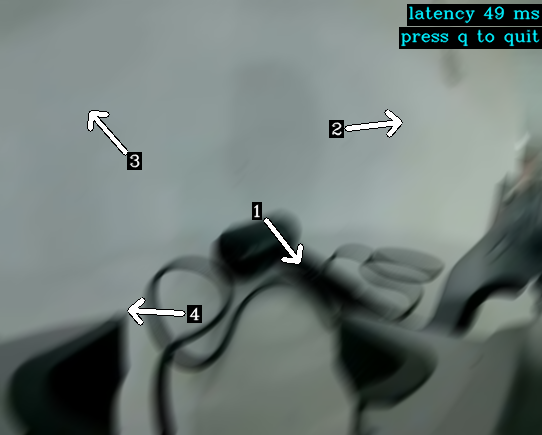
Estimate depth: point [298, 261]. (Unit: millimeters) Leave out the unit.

257

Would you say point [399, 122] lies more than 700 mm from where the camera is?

Nope.

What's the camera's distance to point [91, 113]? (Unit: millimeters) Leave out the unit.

229

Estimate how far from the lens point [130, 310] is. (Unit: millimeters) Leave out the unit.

165

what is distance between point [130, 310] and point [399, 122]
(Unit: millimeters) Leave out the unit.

682

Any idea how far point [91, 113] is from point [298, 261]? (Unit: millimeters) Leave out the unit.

445

